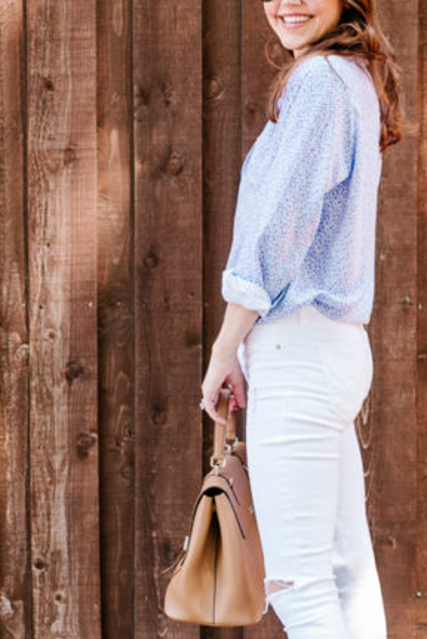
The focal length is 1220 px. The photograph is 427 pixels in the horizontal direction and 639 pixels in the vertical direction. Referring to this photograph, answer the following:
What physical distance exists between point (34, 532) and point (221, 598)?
38.3 inches

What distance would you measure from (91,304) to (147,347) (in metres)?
0.19

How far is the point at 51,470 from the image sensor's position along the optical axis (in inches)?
134

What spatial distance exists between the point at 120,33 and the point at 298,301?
1293mm

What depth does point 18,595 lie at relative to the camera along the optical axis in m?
3.44

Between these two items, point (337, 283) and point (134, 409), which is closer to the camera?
point (337, 283)

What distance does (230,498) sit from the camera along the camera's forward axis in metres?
2.60

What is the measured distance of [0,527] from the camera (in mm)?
3422

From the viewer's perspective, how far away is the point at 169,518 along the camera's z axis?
11.2 feet

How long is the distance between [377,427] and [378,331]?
27cm

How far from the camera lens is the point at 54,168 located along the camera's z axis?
3361 millimetres

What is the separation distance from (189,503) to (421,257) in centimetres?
95

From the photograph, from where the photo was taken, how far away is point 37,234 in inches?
133

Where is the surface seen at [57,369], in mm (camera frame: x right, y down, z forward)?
(-429, 139, 3385)

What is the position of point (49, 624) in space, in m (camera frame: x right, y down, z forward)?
(-0.46, 0.85, 3.41)

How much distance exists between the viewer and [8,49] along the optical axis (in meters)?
3.35

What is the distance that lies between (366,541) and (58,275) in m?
1.18

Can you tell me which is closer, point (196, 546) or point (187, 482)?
point (196, 546)

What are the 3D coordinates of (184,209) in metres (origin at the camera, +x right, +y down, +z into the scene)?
(-0.08, -0.30, 3.37)

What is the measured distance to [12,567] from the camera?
3.43 meters

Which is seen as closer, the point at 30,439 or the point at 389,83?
the point at 389,83
